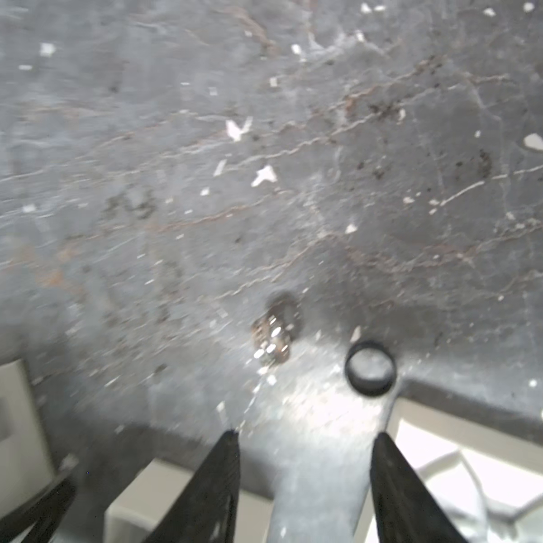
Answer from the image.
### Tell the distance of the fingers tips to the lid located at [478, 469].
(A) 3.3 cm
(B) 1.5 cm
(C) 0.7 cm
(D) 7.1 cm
(D)

